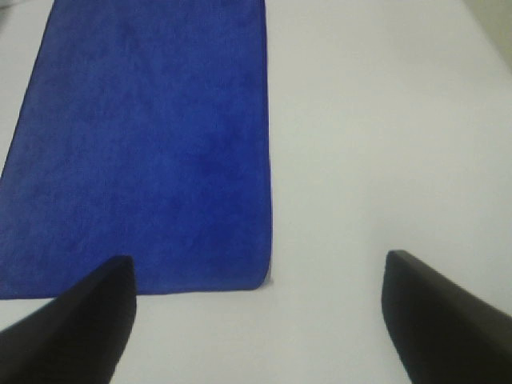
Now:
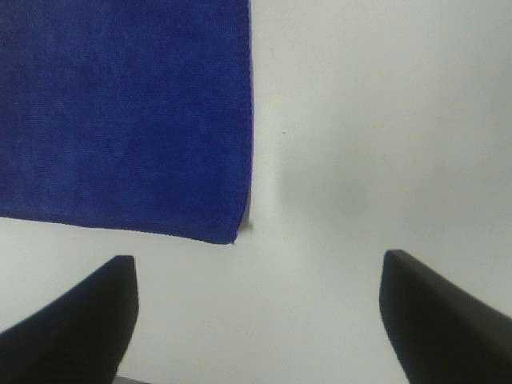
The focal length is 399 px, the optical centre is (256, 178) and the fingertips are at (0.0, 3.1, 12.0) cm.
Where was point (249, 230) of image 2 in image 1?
[270, 284]
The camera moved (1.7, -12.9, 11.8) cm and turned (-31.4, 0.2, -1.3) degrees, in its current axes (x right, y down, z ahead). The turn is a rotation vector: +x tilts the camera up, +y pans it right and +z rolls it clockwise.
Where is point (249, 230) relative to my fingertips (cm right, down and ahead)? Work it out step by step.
In image 1: (270, 284)
Lens distortion: small
With the camera's turn undone = (270, 284) rotated by (31.4, -0.2, 1.3) degrees = (269, 60)
Disparity in y = 60 - 230 = -170 px
Pixels from centre = 60 - 178 = -118 px
Depth = (focal length * move down - pixels from centre * move ahead) / disparity = (399 * (-12.9) - (-118) * 11.8) / (-170) = (-5147.1 - (-1392.4)) / (-170) = -3754.7 / (-170) = 22.1 cm
Right of the camera = (x - centre x) * depth / focal length = (249 - 256) * 22.1 / 399 = -0.4 cm
Down from the camera = (y - centre y) * depth / focal length = (230 - 178) * 22.1 / 399 = 2.9 cm
Offset = (right, down, depth) - fingertips = (-0.4, 2.9, 22.1) - (0.0, 3.1, 12.0) = (-0.4, -0.2, 10.1) cm
Between the fingers? no
